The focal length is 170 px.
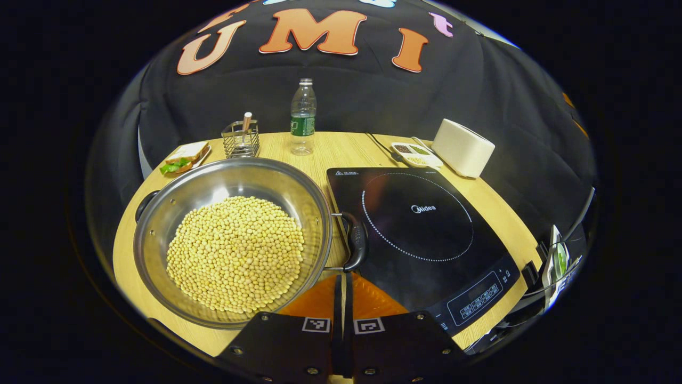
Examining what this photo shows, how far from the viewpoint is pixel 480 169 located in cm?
39.6

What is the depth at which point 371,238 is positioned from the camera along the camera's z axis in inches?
7.38

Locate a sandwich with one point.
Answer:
(184, 158)

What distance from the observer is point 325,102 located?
537 millimetres

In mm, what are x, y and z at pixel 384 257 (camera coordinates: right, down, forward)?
(48, 77, 169)

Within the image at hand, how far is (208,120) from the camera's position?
0.481m

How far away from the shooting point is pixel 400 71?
457 millimetres

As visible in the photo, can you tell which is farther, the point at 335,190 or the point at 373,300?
the point at 335,190

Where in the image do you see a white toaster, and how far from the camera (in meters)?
(462, 148), 0.392 meters

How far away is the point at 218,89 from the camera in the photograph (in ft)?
1.300

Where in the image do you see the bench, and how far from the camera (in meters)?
(341,146), 0.479 meters

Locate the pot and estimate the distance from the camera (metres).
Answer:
[232,240], 0.190 metres

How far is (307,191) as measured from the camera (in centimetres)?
21.9

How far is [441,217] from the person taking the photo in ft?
0.729

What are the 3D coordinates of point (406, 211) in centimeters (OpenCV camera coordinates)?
(9.2, 2.6, 22.6)

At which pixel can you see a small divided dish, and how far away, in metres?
(416, 154), 0.454 metres

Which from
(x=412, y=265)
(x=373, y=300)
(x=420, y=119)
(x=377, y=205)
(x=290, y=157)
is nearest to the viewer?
(x=373, y=300)

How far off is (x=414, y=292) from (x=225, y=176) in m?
0.326

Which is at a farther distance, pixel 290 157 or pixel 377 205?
pixel 290 157

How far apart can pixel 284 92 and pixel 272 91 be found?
4.6 cm

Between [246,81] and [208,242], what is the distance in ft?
2.042

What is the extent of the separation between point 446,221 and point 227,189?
1.175ft

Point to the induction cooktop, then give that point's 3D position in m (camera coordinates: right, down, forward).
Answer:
[421, 234], at (0.103, 0.057, 0.196)
